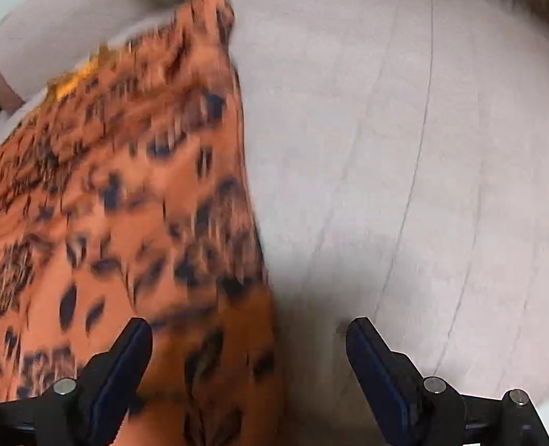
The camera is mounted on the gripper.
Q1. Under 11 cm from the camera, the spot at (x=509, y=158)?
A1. no

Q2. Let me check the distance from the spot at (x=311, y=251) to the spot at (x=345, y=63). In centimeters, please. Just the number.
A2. 13.9

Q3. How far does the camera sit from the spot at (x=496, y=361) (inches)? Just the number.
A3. 3.9

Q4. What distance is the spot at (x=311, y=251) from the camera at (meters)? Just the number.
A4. 0.145

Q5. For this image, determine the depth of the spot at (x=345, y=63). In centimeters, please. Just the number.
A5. 19.8

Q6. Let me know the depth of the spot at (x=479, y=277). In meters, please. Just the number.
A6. 0.115

